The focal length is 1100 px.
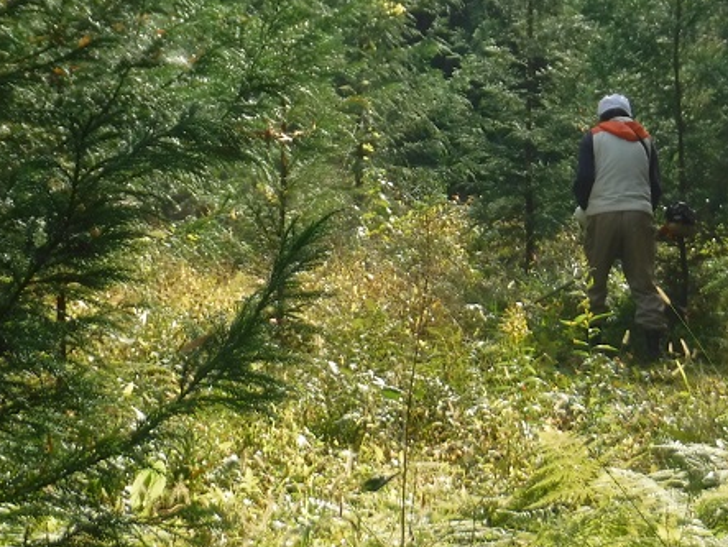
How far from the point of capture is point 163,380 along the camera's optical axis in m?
6.29

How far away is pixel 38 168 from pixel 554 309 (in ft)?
28.4

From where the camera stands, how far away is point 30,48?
343 centimetres

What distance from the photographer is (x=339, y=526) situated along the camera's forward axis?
5363mm

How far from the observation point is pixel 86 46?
328cm

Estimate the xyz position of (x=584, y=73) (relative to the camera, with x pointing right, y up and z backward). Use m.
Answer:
(3.01, 2.74, -15.41)

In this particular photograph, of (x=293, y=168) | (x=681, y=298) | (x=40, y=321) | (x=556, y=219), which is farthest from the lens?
(x=556, y=219)

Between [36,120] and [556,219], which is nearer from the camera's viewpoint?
[36,120]

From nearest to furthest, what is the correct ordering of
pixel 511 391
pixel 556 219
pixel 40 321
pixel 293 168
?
pixel 40 321 < pixel 511 391 < pixel 293 168 < pixel 556 219

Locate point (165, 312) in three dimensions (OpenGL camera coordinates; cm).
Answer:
(-153, -30, -847)

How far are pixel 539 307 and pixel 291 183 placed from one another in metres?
3.42

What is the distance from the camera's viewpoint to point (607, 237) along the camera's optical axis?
11.0 m

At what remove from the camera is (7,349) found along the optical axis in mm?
3038

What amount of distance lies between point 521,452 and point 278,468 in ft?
4.82

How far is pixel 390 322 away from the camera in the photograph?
9.62 metres

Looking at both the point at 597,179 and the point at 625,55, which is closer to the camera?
the point at 597,179

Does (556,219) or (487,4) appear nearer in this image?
(556,219)

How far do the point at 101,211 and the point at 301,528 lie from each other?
282 centimetres

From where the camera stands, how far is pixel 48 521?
205 inches

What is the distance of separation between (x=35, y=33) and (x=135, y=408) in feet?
4.63

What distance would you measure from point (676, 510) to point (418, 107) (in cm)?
1415

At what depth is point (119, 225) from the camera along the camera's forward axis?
10.3 ft

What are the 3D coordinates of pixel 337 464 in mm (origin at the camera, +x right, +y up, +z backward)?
(-159, -1155, -6629)
